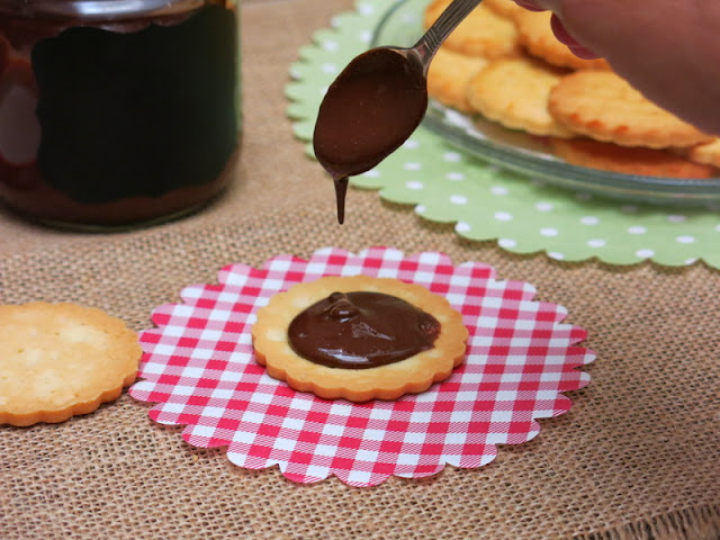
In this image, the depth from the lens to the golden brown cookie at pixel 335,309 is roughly 18 in.
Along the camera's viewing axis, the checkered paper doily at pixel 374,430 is 17 in out.
